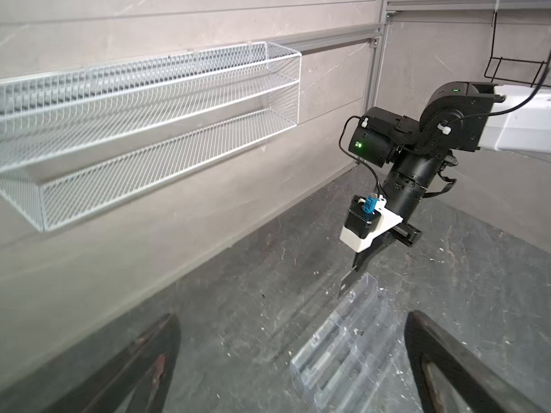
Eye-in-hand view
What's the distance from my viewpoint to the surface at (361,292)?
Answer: 504 millimeters.
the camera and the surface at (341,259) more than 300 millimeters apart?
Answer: Yes.
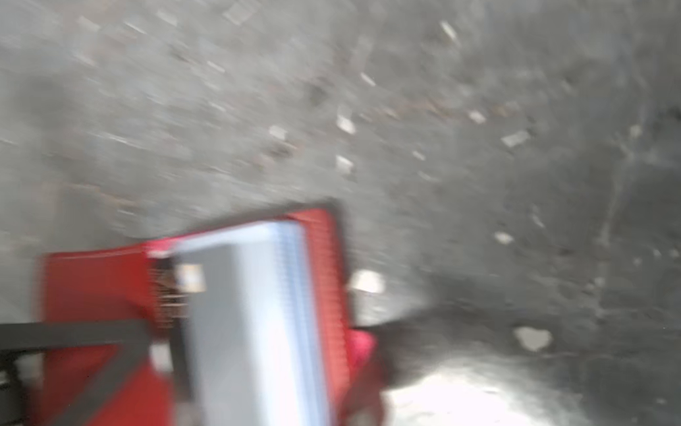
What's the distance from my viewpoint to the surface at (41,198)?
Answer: 254 millimeters.
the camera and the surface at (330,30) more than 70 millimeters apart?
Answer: Yes.
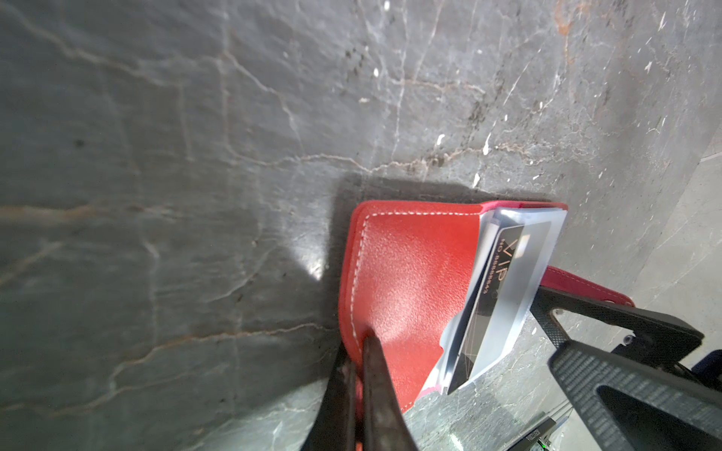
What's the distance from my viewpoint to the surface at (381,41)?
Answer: 67 millimeters.
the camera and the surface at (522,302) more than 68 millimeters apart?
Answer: Yes.
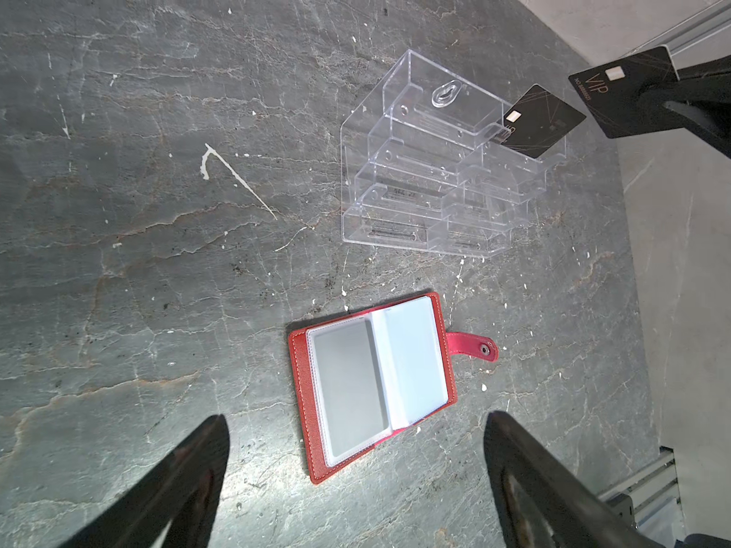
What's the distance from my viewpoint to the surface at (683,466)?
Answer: 593 millimeters.
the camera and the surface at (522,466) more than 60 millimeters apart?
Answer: Yes.
